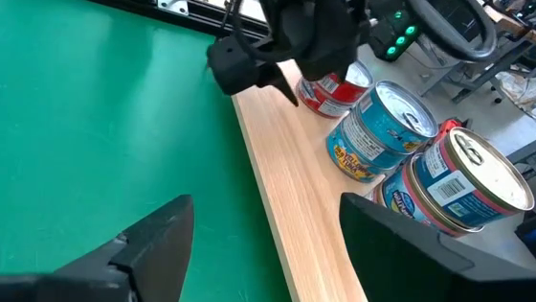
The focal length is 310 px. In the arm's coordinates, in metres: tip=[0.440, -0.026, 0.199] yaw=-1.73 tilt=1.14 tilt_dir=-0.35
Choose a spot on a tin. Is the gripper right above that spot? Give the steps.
Tin: pixel (474, 184)
Going straight down, the gripper lands: below the picture
Gap right in the picture: about 0.206 m
Gap up in the picture: about 0.091 m
Picture right, in the arm's axes = (cos(yaw), sin(yaw)) = (cos(-1.73), sin(-1.73)) = (-0.159, -0.987)
Picture up, in the arm's axes = (-sin(yaw), cos(yaw)) = (0.987, -0.159)
Move = gap right * picture right + gap up * picture up = 0.206 * (-0.159, -0.987) + 0.091 * (0.987, -0.159) = (0.057, -0.218) m
Goal = tip + move = (0.440, -0.026) + (0.057, -0.218) = (0.497, -0.244) m
Distance to move = sqrt(0.057^2 + (-0.218)^2) = 0.225 m
Lined up (within 0.02 m)? 0.225 >= 0.02, so no
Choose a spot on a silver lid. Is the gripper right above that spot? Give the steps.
Silver lid: pixel (404, 105)
Going straight down, the gripper lands: below the picture
Gap right in the picture: about 0.213 m
Gap up in the picture: about 0.219 m
Picture right, in the arm's axes = (cos(yaw), sin(yaw)) = (cos(-1.73), sin(-1.73)) = (-0.159, -0.987)
Picture up, in the arm's axes = (-sin(yaw), cos(yaw)) = (0.987, -0.159)
Move = gap right * picture right + gap up * picture up = 0.213 * (-0.159, -0.987) + 0.219 * (0.987, -0.159) = (0.182, -0.245) m
Goal = tip + move = (0.440, -0.026) + (0.182, -0.245) = (0.622, -0.271) m
Distance to move = sqrt(0.182^2 + (-0.245)^2) = 0.305 m
Lined up (within 0.02 m)? 0.305 >= 0.02, so no
